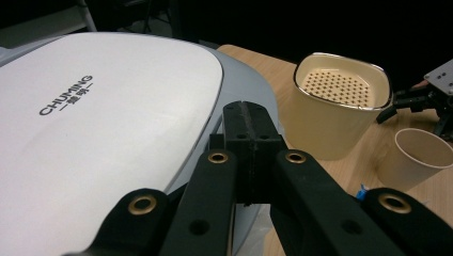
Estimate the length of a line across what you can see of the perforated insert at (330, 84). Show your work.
Physical size ≈ 10.6 cm
Endpoints: (304, 78), (368, 94)
Size in pixels = sqrt((368 - 304)^2 + (94 - 78)^2) = 66 px
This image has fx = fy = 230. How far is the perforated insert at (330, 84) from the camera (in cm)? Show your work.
Distance = focal length * physical size / size in pixels = 230 * 10.6 / 66 = 36.9 cm
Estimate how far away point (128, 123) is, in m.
0.118
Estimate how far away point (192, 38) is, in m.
1.555
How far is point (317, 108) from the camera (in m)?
0.342
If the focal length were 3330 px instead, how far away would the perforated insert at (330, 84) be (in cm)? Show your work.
Distance = focal length * physical size / size in pixels = 3330 * 10.6 / 66 = 534.8 cm
